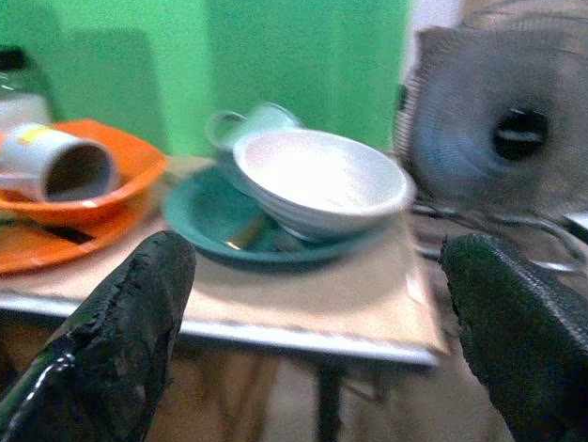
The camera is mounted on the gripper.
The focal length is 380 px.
Input: farther from camera: the point at (537, 223) or the point at (538, 8)?
Output: point at (537, 223)
Input: Checking: how far is the point at (255, 223) from my camera right now? In cm, please. Leave out the unit.
Output: 35.6
Input: Give me the range from the camera to the point at (225, 254). In cm, please. Leave out the unit.
Output: 29.2
Input: Along the viewing direction, how far away is the point at (260, 118)? In cm, please. Leave out the unit.
Output: 40.0
Input: Say the depth of the point at (102, 241). In cm, please. Leave out the unit.
Output: 32.1
